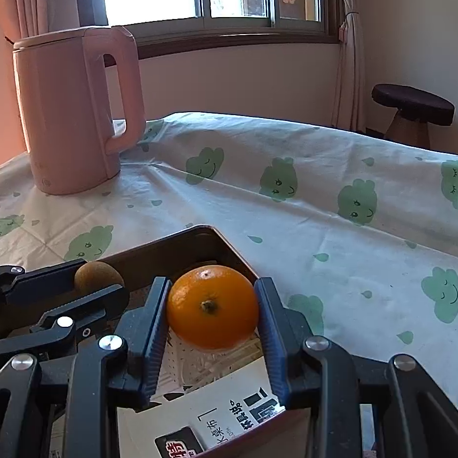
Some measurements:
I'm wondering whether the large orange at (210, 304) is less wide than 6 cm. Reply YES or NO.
YES.
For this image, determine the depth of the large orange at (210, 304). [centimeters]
Estimated at 9.3 cm.
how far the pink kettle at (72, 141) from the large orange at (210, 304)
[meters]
Best guess: 0.334 m.
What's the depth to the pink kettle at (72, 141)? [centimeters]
Roughly 35.1 cm.
